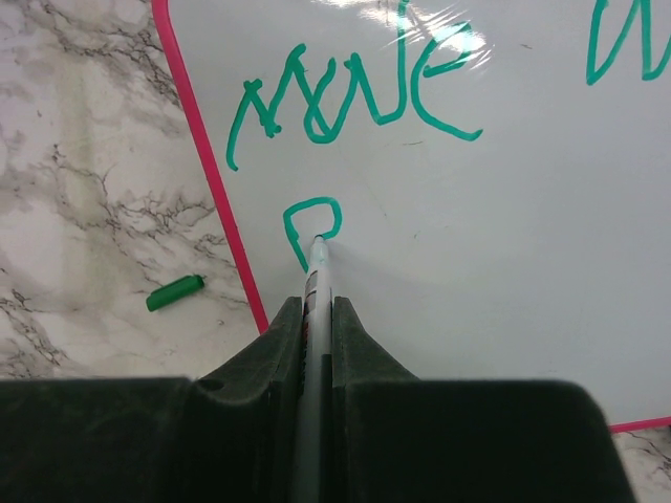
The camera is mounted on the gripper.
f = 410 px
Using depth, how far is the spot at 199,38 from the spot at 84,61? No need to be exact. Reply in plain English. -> About 26 centimeters, straight-line.
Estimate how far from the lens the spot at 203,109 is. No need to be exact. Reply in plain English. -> Estimated at 16 centimeters.
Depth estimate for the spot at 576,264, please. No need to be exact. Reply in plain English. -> Close to 20 centimeters.
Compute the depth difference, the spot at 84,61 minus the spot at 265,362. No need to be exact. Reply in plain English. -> Just about 25 centimeters.
